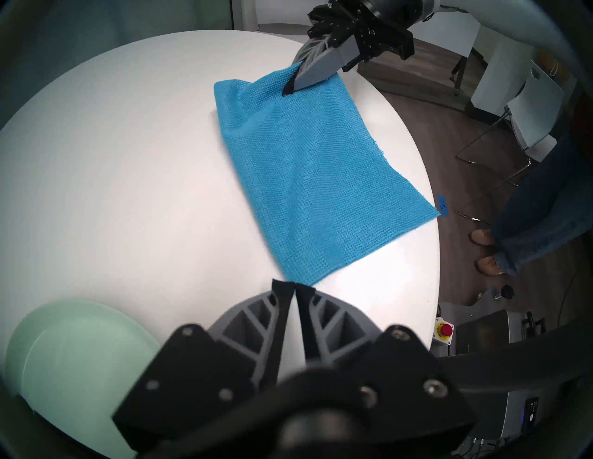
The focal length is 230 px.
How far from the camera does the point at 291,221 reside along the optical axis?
16.8 centimetres

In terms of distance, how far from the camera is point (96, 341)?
0.12 m

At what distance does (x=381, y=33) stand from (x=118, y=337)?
325 millimetres

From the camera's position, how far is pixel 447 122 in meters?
1.63

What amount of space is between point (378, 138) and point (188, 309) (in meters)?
0.24

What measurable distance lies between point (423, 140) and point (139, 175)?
1.73m

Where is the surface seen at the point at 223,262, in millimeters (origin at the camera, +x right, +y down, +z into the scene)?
(-49, 24, 155)

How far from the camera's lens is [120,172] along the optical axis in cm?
19.9

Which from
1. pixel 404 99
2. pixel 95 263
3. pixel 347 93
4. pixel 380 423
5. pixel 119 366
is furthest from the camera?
pixel 404 99

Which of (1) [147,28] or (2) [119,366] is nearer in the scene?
(2) [119,366]

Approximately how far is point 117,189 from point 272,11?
5.738 ft

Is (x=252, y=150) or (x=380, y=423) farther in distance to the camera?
(x=252, y=150)

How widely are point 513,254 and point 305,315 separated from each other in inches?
47.21

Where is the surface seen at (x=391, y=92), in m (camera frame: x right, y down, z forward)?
(0.826, -1.161, 1.787)

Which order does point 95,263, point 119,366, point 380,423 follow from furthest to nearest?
1. point 95,263
2. point 119,366
3. point 380,423

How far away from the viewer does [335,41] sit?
19.2 cm

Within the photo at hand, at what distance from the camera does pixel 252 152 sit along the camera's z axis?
0.20m

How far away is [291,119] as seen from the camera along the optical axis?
21.7 centimetres

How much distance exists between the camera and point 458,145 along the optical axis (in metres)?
1.47

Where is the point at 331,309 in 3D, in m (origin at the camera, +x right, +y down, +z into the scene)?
(0.016, 0.034, 0.094)

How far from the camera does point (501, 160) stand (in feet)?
4.75

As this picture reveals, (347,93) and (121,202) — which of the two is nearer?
(121,202)

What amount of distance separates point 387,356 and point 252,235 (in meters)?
0.12
